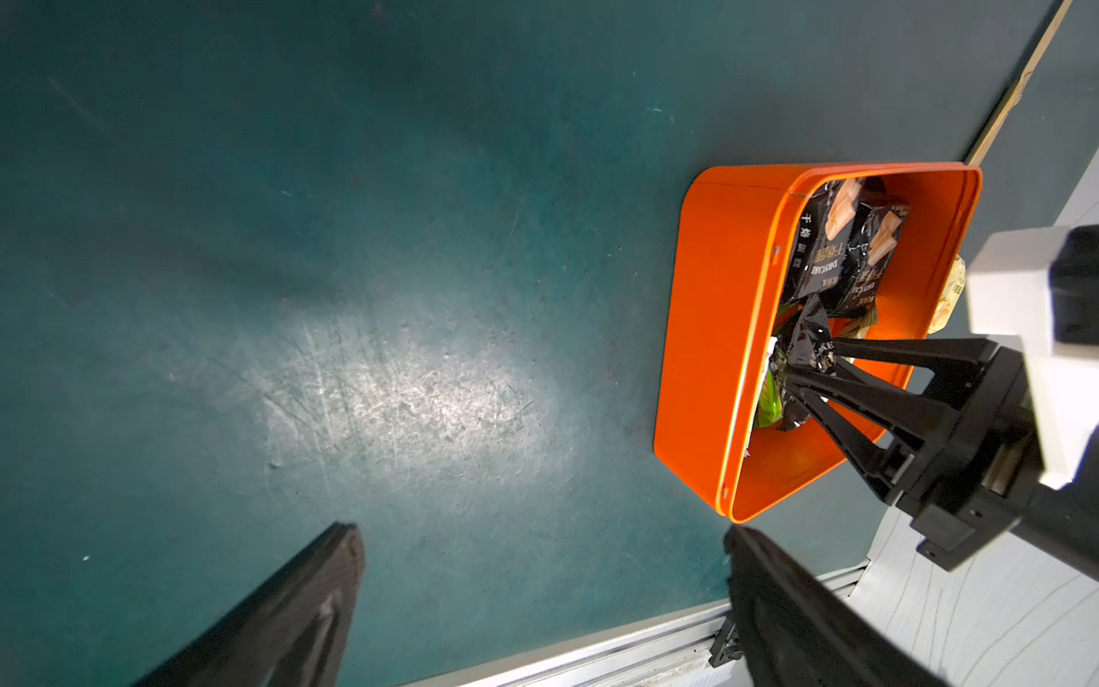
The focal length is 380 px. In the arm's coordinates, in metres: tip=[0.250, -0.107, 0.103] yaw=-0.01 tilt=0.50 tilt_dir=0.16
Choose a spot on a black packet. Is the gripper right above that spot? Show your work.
Black packet: at (876, 235)
Going straight down, the gripper lands at: (447, 383)
Gap right in the image ~ 0.261 m
Gap up in the image ~ 0.046 m
Image right, in the arm's axes = (cos(yaw), sin(yaw)) = (cos(-0.01), sin(-0.01)) = (1.000, -0.010)
Image up, in the arm's axes = (-sin(yaw), cos(yaw)) = (0.010, 1.000)
Move = gap right * image right + gap up * image up = 0.261 * (1.000, -0.010) + 0.046 * (0.010, 1.000) = (0.261, 0.043) m
Target = tip + move = (0.250, -0.107) + (0.261, 0.043) = (0.511, -0.064) m
Distance to move = sqrt(0.261**2 + 0.043**2) = 0.265 m
Lined up (within 0.02 m)? 0.265 >= 0.02, so no
